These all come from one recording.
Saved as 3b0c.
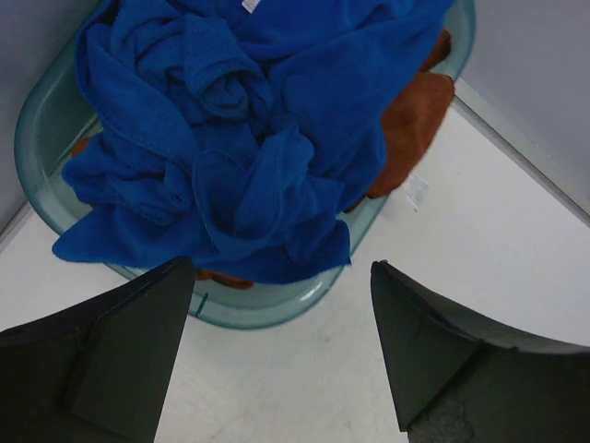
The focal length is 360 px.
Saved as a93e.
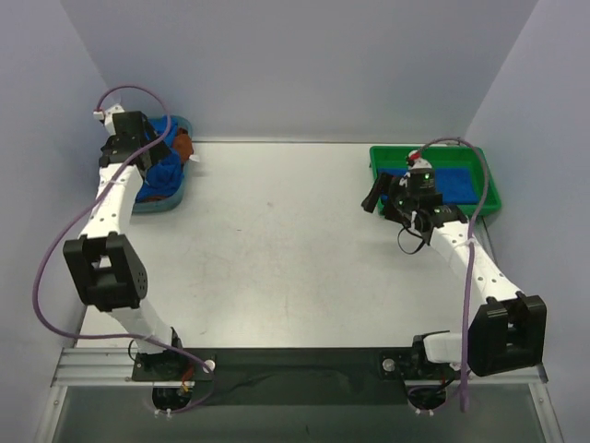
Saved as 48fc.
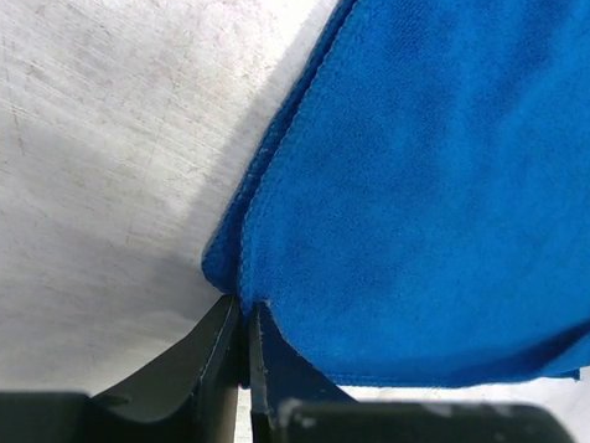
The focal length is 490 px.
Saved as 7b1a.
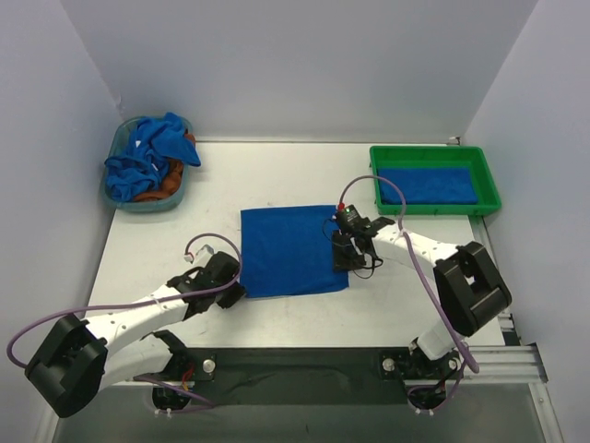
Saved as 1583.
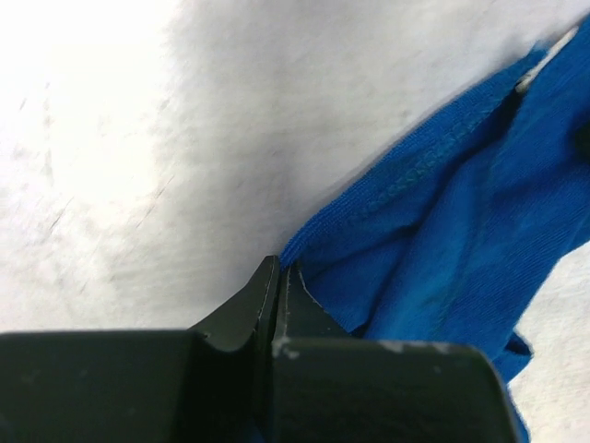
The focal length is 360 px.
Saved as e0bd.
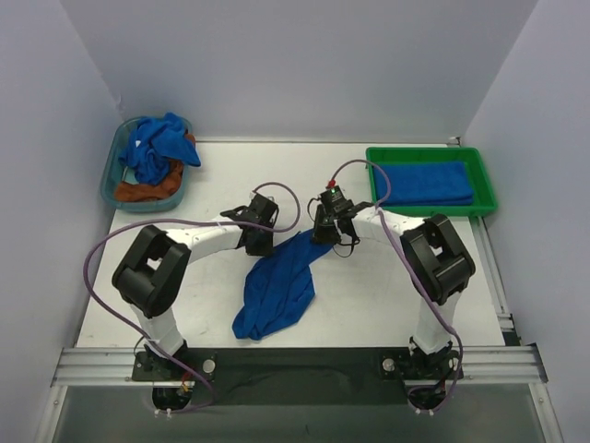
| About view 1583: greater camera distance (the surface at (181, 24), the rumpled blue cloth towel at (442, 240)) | The rumpled blue cloth towel at (442, 240) |
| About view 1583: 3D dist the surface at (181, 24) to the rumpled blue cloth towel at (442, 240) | 12.1cm |
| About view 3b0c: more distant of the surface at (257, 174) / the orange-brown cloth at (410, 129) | The orange-brown cloth at (410, 129) |
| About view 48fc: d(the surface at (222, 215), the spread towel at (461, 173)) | 8.8cm |
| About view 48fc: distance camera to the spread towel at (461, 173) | 17.6cm |
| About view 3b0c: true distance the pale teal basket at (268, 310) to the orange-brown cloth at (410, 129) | 17.1cm |
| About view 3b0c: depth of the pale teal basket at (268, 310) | 27.5cm |
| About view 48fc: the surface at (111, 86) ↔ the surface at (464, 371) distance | 22.0cm |
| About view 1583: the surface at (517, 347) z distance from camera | 18.6cm |
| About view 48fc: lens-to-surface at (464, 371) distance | 25.2cm |
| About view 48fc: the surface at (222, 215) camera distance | 14.0cm |
